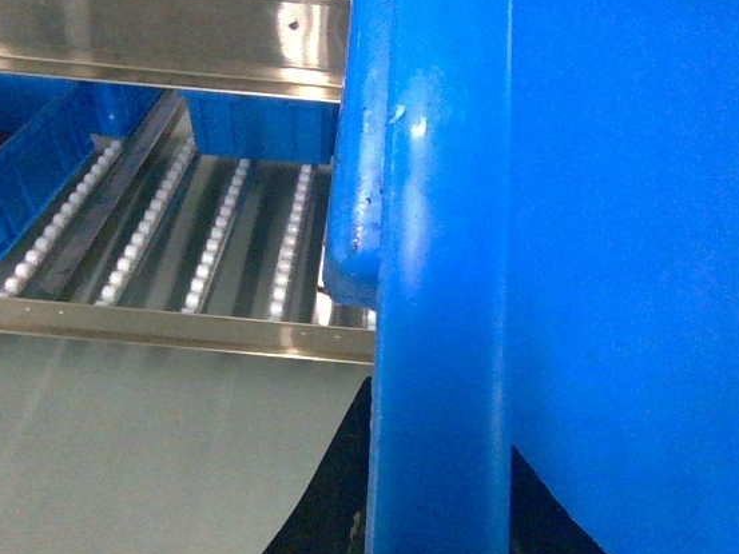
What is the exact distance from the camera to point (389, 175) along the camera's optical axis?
67mm

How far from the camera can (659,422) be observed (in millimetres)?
211

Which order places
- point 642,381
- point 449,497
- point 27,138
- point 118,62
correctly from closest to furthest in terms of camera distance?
point 449,497, point 642,381, point 118,62, point 27,138

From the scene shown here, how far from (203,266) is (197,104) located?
40.9 cm

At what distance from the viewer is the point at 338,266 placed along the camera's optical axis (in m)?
0.080

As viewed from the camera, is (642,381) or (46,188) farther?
(46,188)

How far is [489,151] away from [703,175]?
0.686 feet

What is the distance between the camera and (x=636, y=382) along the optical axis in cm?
21.2

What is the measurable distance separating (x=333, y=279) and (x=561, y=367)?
153 mm

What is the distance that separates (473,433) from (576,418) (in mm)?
162

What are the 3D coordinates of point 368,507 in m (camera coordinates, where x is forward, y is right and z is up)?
(0.066, 0.000, -0.028)

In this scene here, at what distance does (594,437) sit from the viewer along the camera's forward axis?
0.205m

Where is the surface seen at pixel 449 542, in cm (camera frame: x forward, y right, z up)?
(6.3, 0.9, -3.1)

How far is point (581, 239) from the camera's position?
0.219 meters

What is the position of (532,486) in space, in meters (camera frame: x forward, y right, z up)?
(0.073, 0.022, -0.028)

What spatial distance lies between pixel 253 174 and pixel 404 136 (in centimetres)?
127.2

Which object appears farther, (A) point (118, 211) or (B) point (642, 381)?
(A) point (118, 211)

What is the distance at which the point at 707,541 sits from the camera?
8.16 inches

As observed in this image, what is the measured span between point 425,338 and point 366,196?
2.4cm

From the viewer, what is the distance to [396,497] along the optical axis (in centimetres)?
6.2

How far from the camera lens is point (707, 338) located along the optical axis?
220 mm

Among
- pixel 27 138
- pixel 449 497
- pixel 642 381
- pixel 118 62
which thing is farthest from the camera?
pixel 27 138
